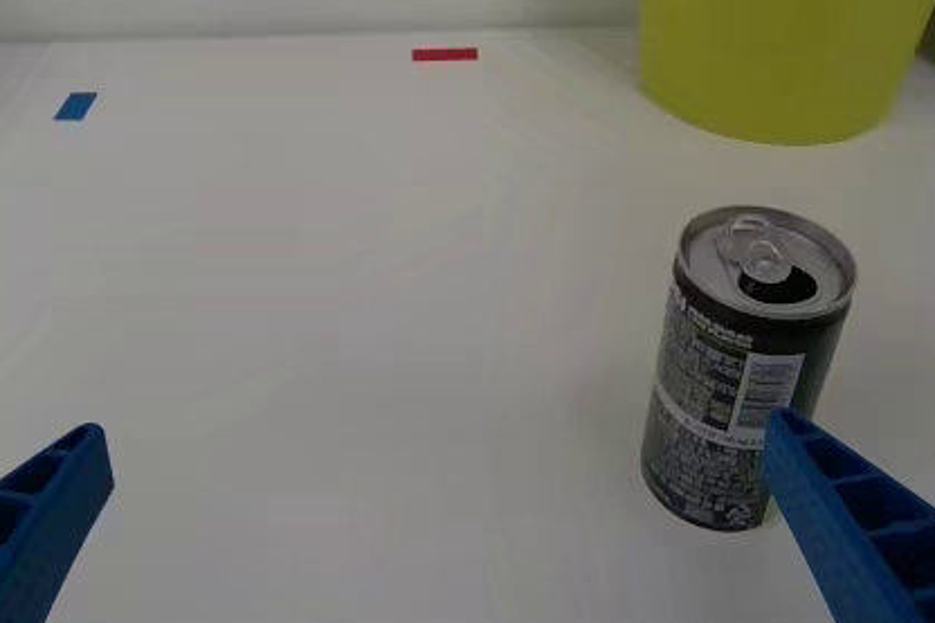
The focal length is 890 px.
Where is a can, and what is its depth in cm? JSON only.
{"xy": [749, 313], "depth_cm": 24.8}
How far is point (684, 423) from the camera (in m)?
0.283
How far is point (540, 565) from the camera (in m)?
0.286
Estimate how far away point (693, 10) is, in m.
0.493
